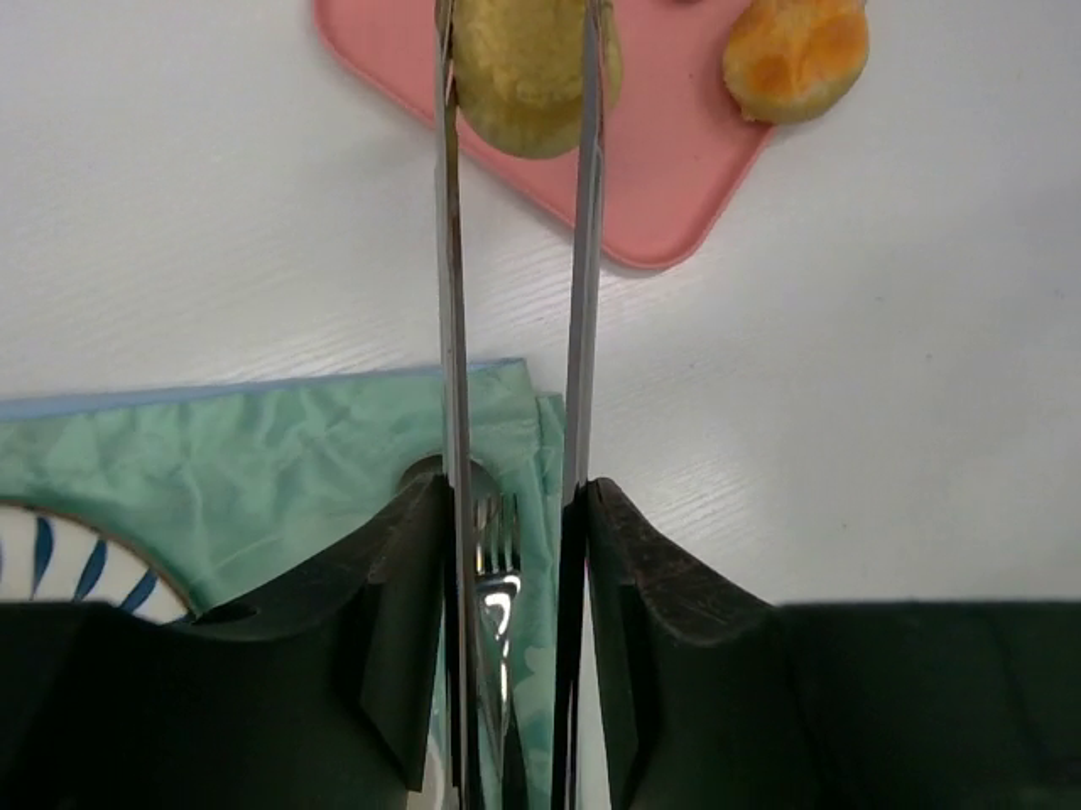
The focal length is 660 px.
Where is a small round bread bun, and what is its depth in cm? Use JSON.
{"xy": [794, 51], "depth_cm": 29.8}
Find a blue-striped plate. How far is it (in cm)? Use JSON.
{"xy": [54, 557], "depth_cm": 29.1}
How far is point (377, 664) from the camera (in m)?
0.084
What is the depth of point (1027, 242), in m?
0.373
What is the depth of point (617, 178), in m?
0.333
